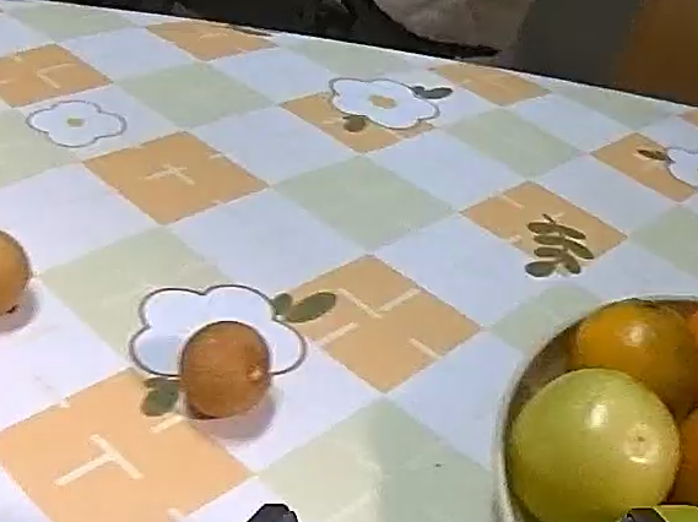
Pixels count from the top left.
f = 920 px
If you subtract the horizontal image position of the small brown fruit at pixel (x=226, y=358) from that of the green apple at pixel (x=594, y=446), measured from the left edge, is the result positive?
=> Yes
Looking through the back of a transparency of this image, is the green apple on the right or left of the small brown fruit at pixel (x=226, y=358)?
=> Left
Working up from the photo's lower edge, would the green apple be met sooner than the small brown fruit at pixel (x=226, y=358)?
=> Yes
